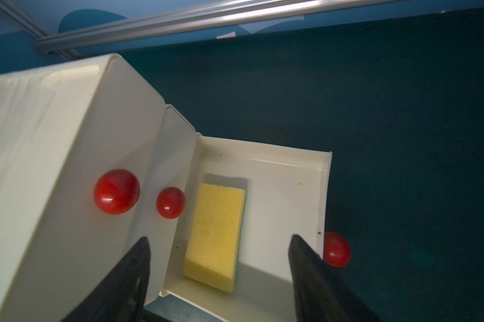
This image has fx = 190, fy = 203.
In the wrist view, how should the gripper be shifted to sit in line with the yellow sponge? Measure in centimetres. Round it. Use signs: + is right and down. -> -1, 15
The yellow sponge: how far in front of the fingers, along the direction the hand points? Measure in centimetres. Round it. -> 10
